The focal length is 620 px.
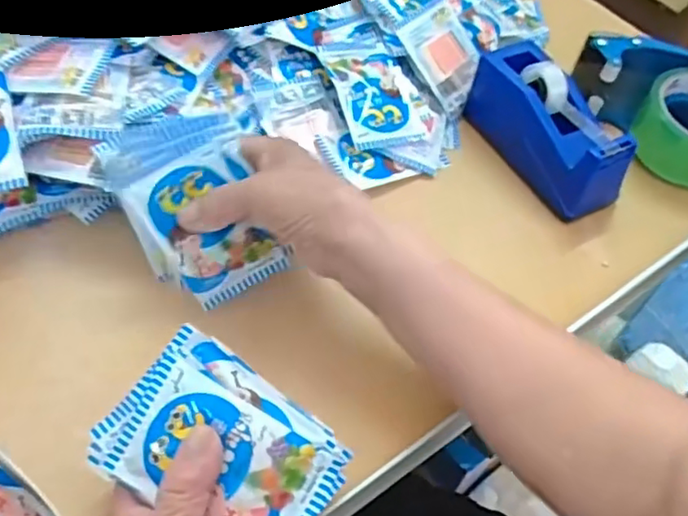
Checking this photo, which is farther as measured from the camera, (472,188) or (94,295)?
(472,188)

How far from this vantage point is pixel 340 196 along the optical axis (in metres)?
0.360

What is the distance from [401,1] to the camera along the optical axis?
55.9 cm

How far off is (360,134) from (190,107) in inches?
5.30

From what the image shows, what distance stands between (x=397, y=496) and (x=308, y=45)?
38.8 centimetres

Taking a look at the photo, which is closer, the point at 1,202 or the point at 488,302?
the point at 488,302

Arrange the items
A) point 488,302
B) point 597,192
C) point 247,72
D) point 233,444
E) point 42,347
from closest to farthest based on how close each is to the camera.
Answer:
point 233,444
point 488,302
point 42,347
point 597,192
point 247,72

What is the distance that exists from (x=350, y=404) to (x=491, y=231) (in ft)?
0.587

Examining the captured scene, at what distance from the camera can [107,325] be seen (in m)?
0.444

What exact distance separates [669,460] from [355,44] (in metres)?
0.419

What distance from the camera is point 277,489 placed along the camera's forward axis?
0.300 metres

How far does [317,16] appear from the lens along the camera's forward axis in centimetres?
55.3

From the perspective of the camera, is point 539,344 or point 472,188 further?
point 472,188

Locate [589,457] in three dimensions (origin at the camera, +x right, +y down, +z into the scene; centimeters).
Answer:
(12.4, 10.1, 31.1)

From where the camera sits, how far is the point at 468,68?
0.559 meters

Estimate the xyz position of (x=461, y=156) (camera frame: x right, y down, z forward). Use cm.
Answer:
(10.3, -8.9, 54.3)

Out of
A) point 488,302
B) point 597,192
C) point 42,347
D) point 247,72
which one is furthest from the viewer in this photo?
point 247,72

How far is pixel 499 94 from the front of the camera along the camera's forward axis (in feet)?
1.721

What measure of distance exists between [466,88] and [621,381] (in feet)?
1.054

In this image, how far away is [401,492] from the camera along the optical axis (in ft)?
1.627

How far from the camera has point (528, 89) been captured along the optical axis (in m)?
0.498

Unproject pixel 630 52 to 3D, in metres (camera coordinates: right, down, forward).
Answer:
(0.260, -0.186, 0.557)

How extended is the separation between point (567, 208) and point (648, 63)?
18.3cm
